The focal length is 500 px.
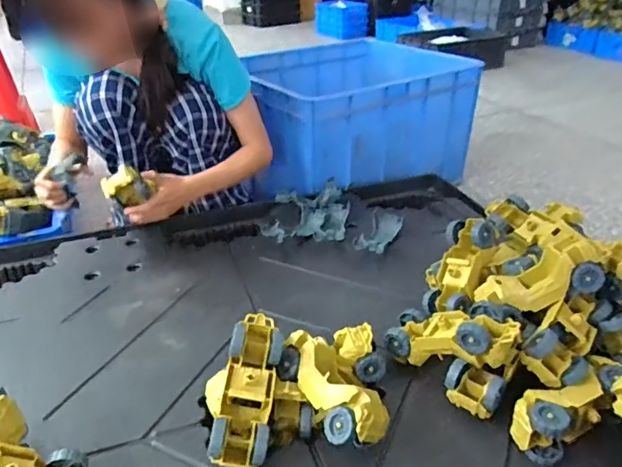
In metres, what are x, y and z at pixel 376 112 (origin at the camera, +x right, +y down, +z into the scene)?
(0.143, -0.262, 1.083)

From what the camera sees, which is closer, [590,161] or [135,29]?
[135,29]

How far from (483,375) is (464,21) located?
220.7cm

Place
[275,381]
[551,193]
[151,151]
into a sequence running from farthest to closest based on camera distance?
1. [551,193]
2. [151,151]
3. [275,381]

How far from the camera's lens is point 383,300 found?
2.598 ft

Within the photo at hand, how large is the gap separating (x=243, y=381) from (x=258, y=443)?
6.8cm

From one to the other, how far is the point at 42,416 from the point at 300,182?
2.187 ft

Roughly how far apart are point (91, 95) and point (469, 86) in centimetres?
82.6

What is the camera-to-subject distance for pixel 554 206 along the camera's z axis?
77.0cm

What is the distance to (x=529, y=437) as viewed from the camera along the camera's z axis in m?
0.534

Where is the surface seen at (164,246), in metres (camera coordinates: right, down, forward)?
(-0.274, 0.025, 0.933)

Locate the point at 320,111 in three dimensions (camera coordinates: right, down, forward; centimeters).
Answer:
(1.9, -24.7, 101.0)

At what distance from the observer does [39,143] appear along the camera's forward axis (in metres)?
1.255

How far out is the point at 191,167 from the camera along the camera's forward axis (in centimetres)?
96.4

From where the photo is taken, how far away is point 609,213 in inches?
44.74

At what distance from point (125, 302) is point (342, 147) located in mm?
544

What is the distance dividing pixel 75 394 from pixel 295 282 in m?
0.361

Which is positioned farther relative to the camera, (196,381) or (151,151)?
(151,151)

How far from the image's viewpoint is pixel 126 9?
0.791 metres

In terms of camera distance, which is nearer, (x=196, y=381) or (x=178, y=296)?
(x=196, y=381)

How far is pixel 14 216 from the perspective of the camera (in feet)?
3.061

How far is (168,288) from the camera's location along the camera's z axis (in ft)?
2.691

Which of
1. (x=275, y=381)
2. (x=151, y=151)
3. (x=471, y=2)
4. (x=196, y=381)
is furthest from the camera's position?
(x=471, y=2)
